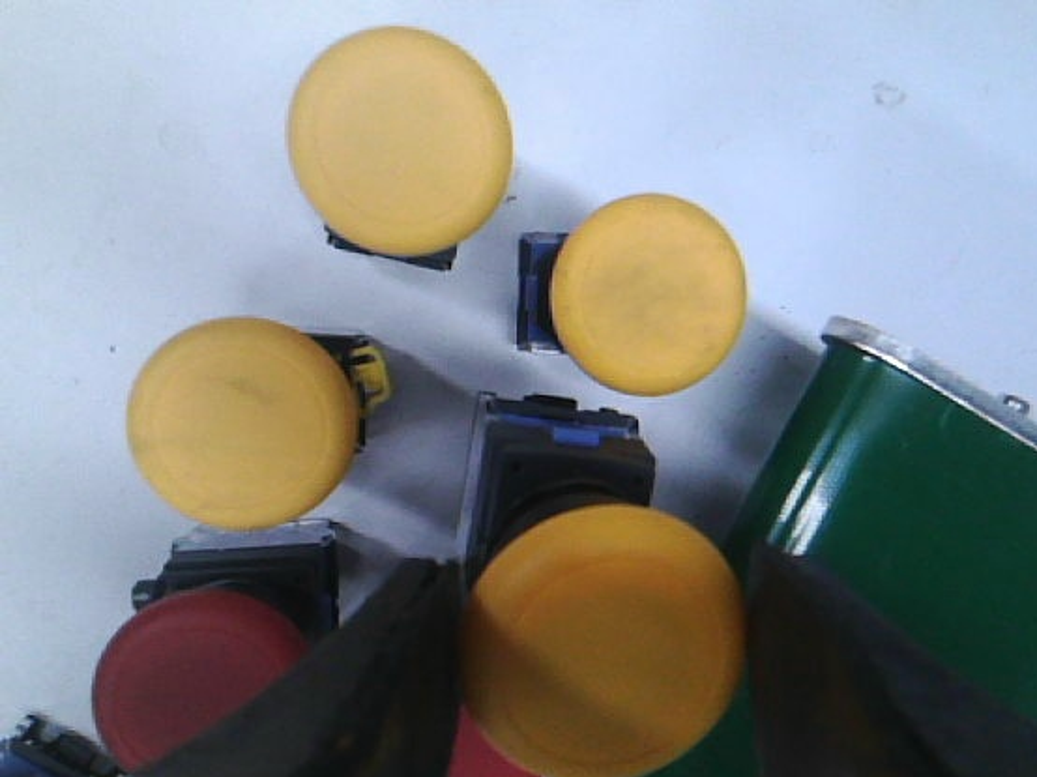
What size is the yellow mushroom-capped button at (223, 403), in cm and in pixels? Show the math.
Actual size ≈ 3.8 cm
Edge pixels: (164, 344), (320, 500)
Apparent size = √((320 − 164)² + (500 − 344)²) = 221 px
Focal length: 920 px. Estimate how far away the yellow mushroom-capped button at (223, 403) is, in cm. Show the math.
Distance = focal length × actual size ÷ apparent size = 920 × 3.8 ÷ 221 = 15.8 cm
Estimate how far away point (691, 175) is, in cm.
24.8
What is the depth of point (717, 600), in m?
0.120
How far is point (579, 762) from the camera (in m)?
0.121
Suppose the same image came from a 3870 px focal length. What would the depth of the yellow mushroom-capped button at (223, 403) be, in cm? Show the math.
Distance = focal length × actual size ÷ apparent size = 3870 × 3.8 ÷ 221 = 66.5 cm
